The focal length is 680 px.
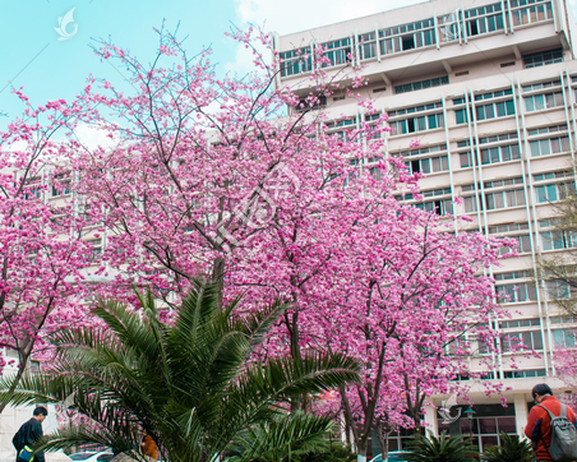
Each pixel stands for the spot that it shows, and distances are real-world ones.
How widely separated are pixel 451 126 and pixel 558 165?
321 inches

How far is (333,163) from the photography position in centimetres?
1671

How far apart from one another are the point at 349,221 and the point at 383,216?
1.92 meters

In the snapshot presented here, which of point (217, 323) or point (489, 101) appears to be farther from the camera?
point (489, 101)

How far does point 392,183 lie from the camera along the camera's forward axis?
1850 cm

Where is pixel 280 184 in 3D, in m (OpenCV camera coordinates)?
(-0.19, -1.07, 15.62)

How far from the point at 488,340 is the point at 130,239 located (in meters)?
14.2

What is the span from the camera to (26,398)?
817 centimetres

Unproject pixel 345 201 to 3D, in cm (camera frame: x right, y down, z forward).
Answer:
(137, -73, 1660)

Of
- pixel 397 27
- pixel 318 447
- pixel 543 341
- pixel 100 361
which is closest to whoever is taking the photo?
pixel 100 361

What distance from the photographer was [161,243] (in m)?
15.7

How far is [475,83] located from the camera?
51.6 meters

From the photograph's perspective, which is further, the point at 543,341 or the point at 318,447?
the point at 543,341

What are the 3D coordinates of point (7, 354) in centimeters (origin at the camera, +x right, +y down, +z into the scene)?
(-1204, 527, 2887)

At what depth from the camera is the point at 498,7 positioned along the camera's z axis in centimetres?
5257

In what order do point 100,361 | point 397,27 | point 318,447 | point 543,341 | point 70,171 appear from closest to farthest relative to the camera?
point 100,361 → point 318,447 → point 70,171 → point 543,341 → point 397,27

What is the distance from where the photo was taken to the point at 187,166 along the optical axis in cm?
1692

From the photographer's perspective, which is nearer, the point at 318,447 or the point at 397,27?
the point at 318,447

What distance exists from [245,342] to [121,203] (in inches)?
360

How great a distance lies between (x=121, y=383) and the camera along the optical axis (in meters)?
8.63

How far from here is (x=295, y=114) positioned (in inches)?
666

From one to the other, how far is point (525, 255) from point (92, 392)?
1715 inches

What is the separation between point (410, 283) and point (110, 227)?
9057 millimetres
